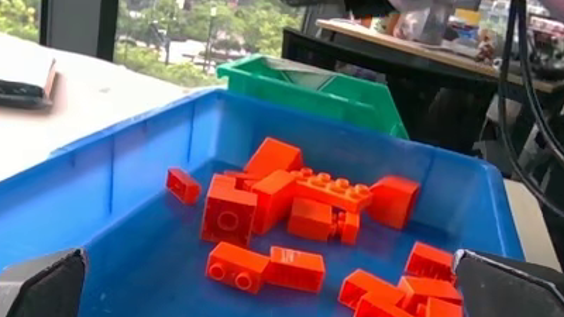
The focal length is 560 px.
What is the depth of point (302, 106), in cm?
45.7
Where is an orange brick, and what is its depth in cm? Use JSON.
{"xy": [293, 268], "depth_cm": 30.0}
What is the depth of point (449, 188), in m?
0.414
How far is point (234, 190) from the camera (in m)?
0.345
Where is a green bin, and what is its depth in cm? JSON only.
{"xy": [360, 112], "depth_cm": 44.5}
